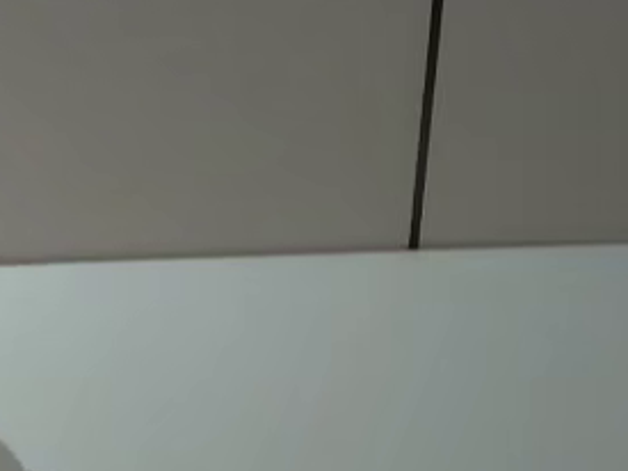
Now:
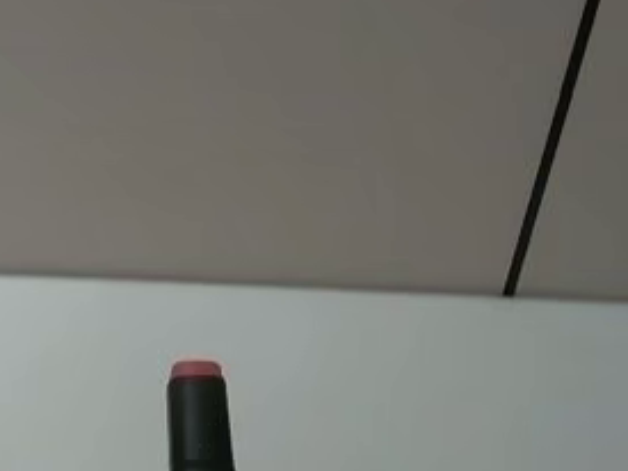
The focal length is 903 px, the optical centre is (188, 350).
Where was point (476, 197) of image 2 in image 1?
[369, 169]
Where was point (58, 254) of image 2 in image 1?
[26, 243]
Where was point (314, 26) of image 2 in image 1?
[210, 39]
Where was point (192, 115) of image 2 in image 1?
[121, 119]
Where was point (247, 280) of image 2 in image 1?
[187, 252]
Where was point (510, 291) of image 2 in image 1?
[414, 244]
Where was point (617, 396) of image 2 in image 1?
[499, 330]
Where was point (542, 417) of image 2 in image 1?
[432, 352]
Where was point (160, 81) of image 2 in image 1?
[91, 93]
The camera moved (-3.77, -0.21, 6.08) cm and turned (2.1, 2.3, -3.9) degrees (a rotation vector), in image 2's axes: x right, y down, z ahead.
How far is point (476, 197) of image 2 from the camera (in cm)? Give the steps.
Match in image 1: (369, 169)
Lens distortion: small
With the camera's turn undone = (369, 169) rotated by (-2.1, -2.3, 3.9) degrees = (341, 216)
Disparity in x = 341 - 476 = -135 px
Pixels from centre = 341 - 188 = 153 px
Depth = (focal length * move right - pixels from centre * move ahead) / disparity = (903 * (-3.77) - 153 * 6.08) / (-135) = (-3404.31 - 930.24) / (-135) = -4334.55 / (-135) = 32.1 cm
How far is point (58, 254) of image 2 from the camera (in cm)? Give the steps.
Match in image 1: (26, 243)
Lens distortion: small
With the camera's turn undone = (26, 243) rotated by (-2.1, -2.3, 3.9) degrees = (-4, 264)
Disparity in x = -4 - 58 = -62 px
Pixels from centre = -4 - 188 = -192 px
Depth = (focal length * move right - pixels from centre * move ahead) / disparity = (903 * (-3.77) - (-192) * 6.08) / (-62) = (-3404.31 - (-1167.36)) / (-62) = -2236.95 / (-62) = 36.1 cm
